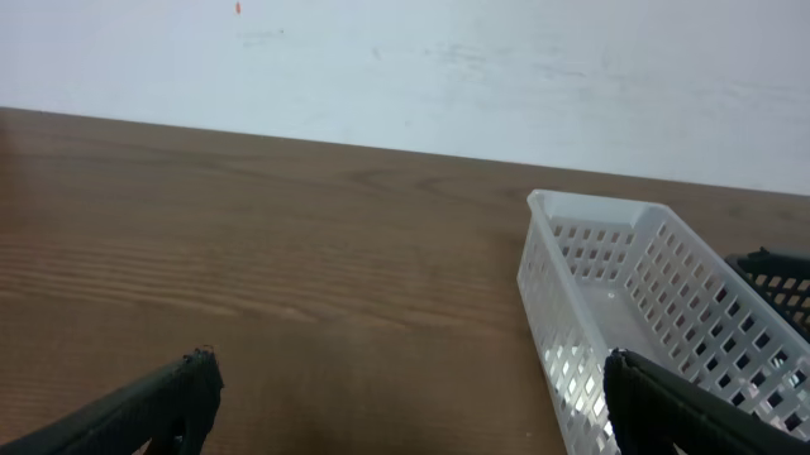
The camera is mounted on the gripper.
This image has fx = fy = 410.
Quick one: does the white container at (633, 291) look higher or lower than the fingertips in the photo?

higher

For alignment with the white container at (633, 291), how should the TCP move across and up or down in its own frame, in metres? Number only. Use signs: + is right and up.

[0.204, -0.143]

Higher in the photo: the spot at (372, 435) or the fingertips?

the fingertips

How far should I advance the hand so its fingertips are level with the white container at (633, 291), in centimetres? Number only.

23.8

